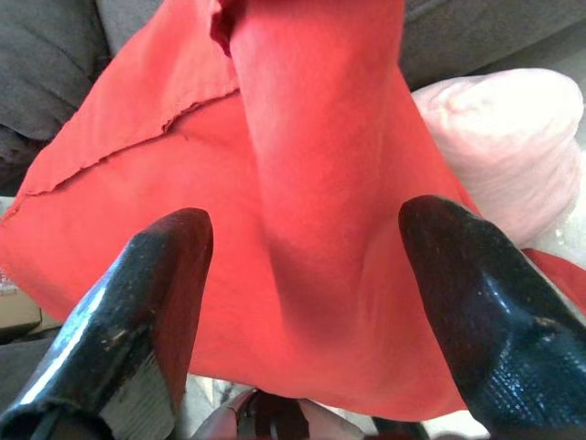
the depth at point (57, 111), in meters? 0.268
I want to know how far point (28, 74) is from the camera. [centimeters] 25.2
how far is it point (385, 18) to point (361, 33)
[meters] 0.007
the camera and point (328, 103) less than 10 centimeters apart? yes
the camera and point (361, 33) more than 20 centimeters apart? no
